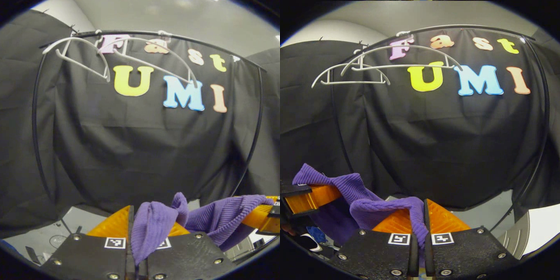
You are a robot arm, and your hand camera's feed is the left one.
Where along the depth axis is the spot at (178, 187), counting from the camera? Maybe 1029 millimetres.
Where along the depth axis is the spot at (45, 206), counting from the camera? Maybe 805 millimetres.
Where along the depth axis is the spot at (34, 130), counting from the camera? Maybe 410 millimetres.
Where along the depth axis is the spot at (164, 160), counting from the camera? Maybe 966 millimetres.
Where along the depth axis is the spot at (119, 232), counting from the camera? Maybe 79 millimetres.
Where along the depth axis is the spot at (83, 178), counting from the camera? Maybe 995 millimetres.
